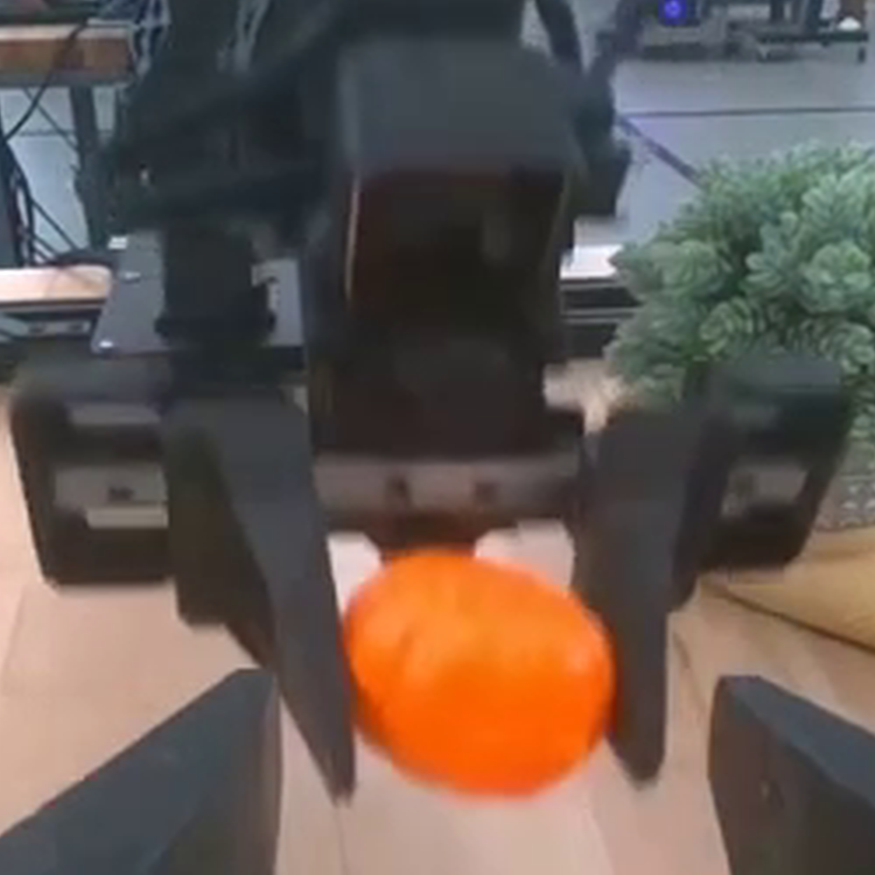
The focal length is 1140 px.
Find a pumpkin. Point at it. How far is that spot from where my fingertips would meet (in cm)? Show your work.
Where the fingertips would meet: at (499, 752), depth: about 10.9 cm
Pumpkin: at (474, 638), depth: about 20.0 cm
Forward = object depth - fingertip depth = 20.0 - 10.9 = 9.1 cm
Right of the fingertips: about 0.4 cm
Down from the fingertips: about -0.5 cm
Straight-line distance = sqrt(forward^2 + right^2 + down^2) = sqrt(9.1^2 + 0.4^2 + (-0.5)^2) = 9.1 cm
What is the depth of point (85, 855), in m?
0.069
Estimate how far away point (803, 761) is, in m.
0.088
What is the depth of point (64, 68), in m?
1.706
